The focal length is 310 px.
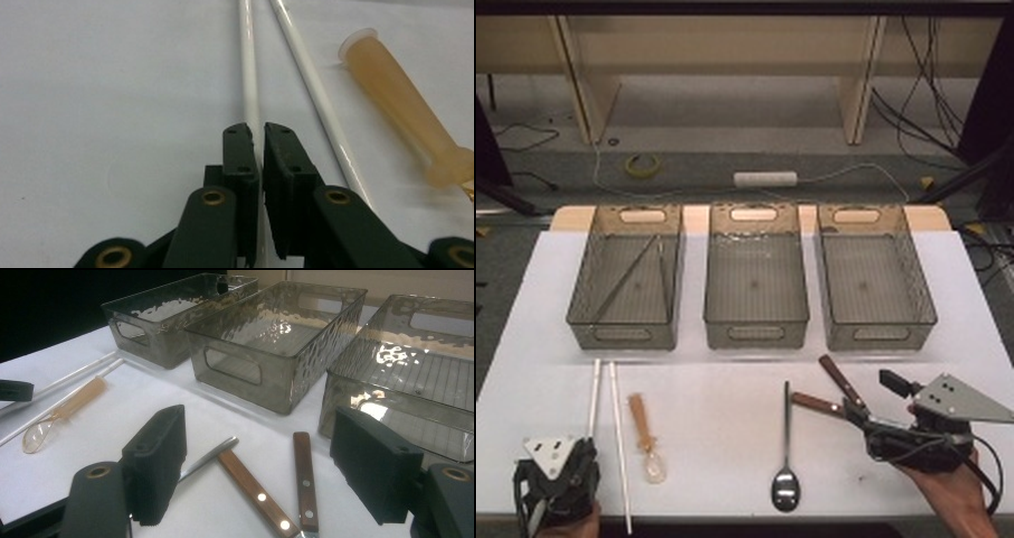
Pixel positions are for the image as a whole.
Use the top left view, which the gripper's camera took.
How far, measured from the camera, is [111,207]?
110 millimetres

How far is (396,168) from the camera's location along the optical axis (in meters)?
0.128

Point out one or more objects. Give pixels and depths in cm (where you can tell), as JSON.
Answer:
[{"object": "amber-handled clear spoon", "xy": [410, 113]}, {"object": "rod", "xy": [247, 65], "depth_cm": 15.4}]

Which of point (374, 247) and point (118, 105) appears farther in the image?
point (118, 105)

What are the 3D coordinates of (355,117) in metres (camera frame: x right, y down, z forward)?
(0.055, -0.008, 0.142)

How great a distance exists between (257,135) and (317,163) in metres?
0.028

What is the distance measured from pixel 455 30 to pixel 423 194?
0.401 feet

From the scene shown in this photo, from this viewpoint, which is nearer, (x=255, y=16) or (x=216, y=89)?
(x=216, y=89)

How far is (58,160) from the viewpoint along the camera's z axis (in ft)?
0.388

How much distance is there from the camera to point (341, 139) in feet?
0.433

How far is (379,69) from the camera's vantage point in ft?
0.470

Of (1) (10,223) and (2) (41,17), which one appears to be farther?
(2) (41,17)

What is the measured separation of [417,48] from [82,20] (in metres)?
0.190

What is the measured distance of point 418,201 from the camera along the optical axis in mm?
121

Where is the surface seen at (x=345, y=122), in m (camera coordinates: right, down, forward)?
(0.050, -0.005, 0.140)

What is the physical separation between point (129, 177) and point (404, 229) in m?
0.105

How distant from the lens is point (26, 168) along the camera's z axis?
0.379 ft

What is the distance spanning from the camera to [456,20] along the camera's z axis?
191 mm
